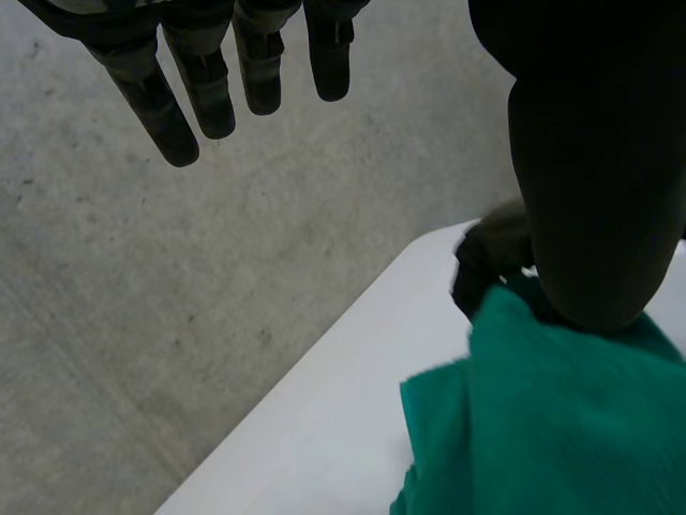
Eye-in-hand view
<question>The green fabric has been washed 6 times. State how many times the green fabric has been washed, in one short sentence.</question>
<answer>The green fabric has been washed 6 times.</answer>
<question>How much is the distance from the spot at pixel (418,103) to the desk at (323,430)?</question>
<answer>I'd say 811 millimetres.</answer>
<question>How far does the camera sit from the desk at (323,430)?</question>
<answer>Somewhere near 515 millimetres.</answer>
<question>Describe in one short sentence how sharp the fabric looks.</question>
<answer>The fabric looks somewhat blurry, with soft, smeared edges.</answer>
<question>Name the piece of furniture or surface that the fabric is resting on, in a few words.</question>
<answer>a white tabletop</answer>
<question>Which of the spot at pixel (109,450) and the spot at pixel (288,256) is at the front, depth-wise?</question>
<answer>The spot at pixel (109,450) is closer.</answer>
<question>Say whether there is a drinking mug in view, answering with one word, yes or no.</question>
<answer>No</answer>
